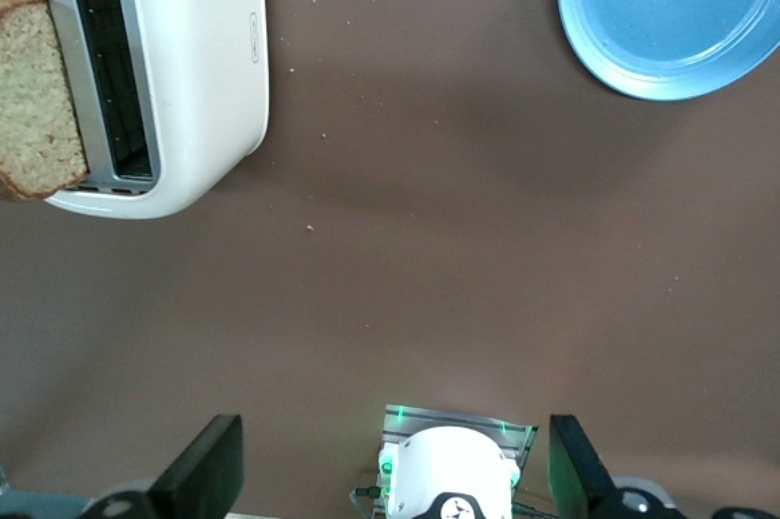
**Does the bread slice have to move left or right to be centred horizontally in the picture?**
right

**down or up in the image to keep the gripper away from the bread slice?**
down

